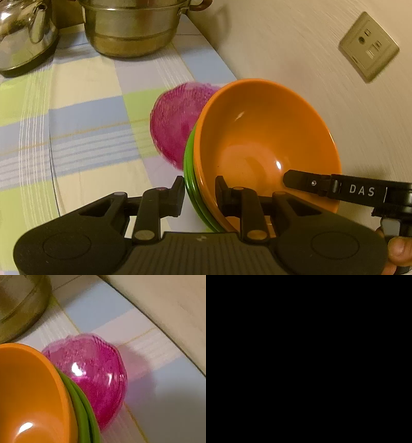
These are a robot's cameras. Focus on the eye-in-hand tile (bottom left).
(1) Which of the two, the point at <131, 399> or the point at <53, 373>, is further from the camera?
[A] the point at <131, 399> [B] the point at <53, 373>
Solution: [A]
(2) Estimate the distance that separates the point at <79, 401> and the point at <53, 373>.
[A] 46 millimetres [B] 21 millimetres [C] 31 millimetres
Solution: [B]
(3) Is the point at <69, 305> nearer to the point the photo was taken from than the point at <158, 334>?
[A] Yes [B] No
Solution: [B]
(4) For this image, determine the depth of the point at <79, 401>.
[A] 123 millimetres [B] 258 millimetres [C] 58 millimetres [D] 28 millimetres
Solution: [A]
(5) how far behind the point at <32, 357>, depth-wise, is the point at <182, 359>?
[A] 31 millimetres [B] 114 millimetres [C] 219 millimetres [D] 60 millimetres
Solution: [C]
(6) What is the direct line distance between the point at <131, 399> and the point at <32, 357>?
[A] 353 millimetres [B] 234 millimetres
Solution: [B]
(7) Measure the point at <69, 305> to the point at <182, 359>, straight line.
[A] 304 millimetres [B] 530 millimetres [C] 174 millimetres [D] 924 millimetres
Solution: [A]
